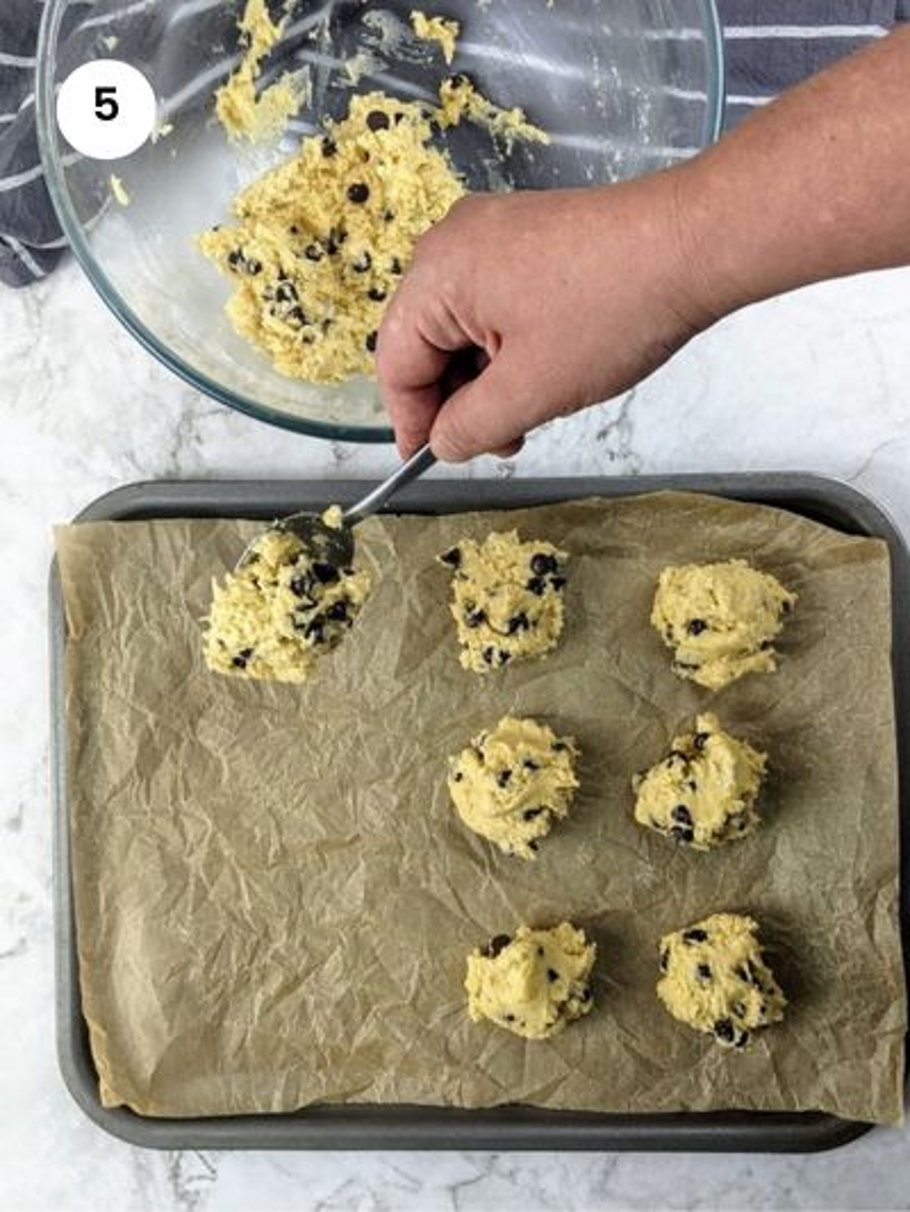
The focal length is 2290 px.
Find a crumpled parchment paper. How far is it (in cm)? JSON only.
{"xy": [371, 862], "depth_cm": 98.2}
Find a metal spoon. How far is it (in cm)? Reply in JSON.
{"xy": [344, 535], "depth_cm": 94.6}
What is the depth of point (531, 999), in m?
0.95
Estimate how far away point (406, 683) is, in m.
0.98
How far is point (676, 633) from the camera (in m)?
0.96
